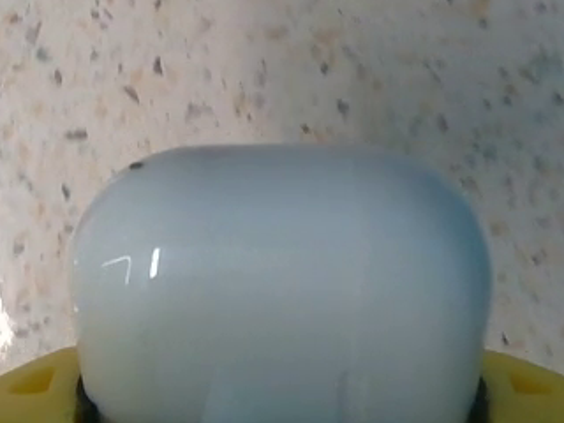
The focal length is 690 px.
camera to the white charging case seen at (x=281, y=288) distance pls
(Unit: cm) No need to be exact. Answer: Approx. 7 cm
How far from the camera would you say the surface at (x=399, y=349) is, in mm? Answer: Approx. 67 mm
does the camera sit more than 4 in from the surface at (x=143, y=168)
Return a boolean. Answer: False
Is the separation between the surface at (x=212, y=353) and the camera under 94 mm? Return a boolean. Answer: True
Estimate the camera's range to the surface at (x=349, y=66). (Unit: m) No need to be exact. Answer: Approx. 0.13 m
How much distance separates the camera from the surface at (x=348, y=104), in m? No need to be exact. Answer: Approx. 0.14 m
